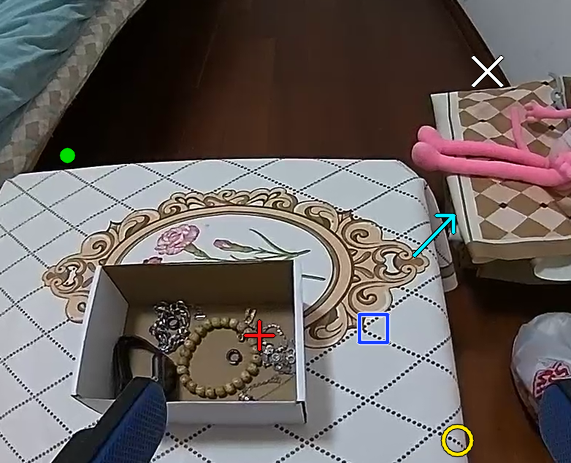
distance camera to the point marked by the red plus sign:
397 mm
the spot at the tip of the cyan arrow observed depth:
790 mm
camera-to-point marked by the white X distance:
1393 mm
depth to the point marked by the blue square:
397 mm
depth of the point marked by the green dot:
1259 mm
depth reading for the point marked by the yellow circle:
326 mm
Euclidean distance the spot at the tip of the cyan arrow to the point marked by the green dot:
1108 mm
